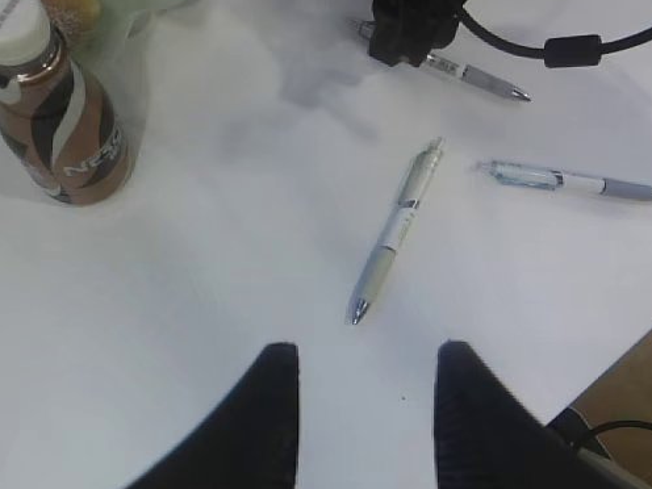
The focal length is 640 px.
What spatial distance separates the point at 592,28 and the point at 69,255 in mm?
425

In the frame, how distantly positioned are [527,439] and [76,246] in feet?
1.217

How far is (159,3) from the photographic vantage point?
42.5cm

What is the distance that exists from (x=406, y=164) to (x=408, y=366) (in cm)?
13.9

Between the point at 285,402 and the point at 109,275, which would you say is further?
the point at 109,275

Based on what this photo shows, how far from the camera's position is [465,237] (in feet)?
1.460

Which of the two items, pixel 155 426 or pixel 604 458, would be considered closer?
pixel 155 426

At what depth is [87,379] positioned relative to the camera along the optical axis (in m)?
0.390

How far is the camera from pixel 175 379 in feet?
1.298

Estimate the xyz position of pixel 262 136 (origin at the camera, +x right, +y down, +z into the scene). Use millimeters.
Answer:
(-44, -75, 445)

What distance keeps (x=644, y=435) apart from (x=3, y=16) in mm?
1266

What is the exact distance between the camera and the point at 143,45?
1.478 feet

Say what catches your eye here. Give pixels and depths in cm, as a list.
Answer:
- cream pen [396,230]: 43.0 cm

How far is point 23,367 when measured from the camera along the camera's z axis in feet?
1.269

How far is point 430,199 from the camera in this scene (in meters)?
0.449

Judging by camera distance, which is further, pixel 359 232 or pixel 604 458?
pixel 604 458

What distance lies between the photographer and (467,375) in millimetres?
102

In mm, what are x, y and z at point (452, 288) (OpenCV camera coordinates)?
(86, 30, 434)
